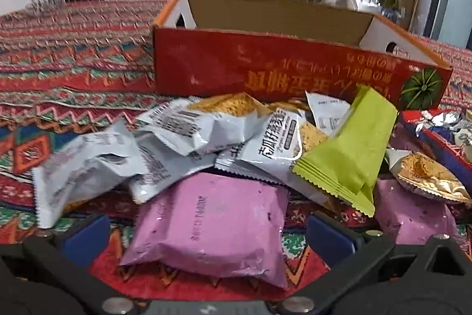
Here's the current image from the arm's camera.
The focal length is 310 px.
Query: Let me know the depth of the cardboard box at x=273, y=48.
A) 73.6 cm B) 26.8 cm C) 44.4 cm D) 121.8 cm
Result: B
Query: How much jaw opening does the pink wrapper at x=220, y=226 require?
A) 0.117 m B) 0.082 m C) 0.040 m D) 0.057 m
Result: B
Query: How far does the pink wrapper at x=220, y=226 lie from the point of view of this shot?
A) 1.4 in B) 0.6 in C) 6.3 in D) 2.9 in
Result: C
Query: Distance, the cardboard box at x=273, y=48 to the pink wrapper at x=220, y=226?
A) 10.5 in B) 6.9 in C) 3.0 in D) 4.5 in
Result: B
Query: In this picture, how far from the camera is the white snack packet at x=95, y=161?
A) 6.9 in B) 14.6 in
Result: A
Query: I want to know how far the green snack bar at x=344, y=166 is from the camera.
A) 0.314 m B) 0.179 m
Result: B
